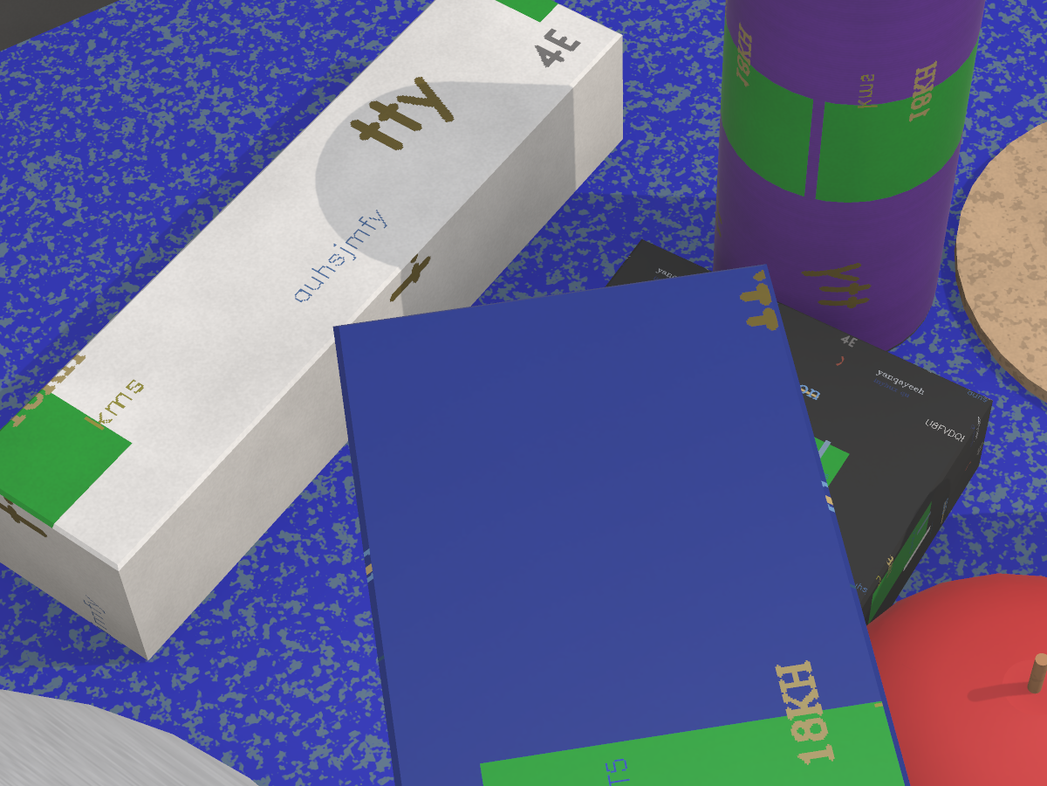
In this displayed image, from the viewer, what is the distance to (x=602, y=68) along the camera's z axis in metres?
0.570

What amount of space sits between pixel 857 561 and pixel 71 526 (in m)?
0.163

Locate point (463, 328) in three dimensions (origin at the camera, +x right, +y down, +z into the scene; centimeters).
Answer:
(-0.8, -0.8, 31.4)

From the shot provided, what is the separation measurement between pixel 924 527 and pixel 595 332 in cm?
21.7

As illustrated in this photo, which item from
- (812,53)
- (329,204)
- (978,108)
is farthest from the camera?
(978,108)

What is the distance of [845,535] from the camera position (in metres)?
0.499

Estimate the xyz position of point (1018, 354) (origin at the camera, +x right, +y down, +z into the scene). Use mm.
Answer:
(115, -9, 554)

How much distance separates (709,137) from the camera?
601 millimetres

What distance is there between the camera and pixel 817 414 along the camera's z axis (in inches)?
20.37

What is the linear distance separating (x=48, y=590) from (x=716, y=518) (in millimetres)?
267

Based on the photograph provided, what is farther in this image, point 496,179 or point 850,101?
point 496,179

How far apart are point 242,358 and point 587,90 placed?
0.370ft

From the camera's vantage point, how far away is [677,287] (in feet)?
1.038

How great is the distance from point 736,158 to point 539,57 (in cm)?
7.2

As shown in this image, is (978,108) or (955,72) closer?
(955,72)

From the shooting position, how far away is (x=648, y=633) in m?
0.286

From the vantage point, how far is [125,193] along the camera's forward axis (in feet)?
1.960

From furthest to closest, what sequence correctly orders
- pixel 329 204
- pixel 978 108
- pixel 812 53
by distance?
1. pixel 978 108
2. pixel 329 204
3. pixel 812 53

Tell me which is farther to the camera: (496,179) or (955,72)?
(496,179)

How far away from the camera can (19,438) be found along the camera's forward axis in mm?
507

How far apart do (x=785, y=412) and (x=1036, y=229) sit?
0.289m

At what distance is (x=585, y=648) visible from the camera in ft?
0.935

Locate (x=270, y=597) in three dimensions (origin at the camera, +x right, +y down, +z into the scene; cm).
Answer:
(-5.6, 4.5, 52.7)
